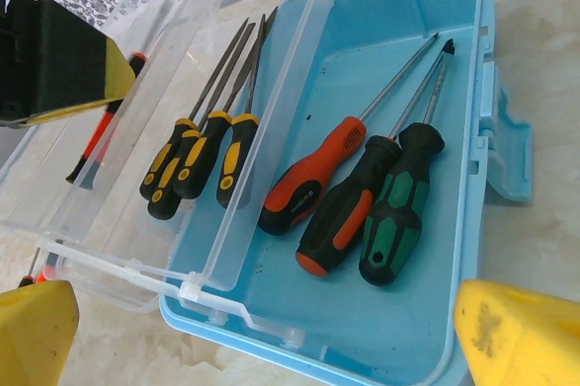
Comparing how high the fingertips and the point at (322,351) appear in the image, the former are higher.
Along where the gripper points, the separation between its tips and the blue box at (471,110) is 0.096 meters.
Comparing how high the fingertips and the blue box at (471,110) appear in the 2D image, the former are lower.
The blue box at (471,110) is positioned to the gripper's right.
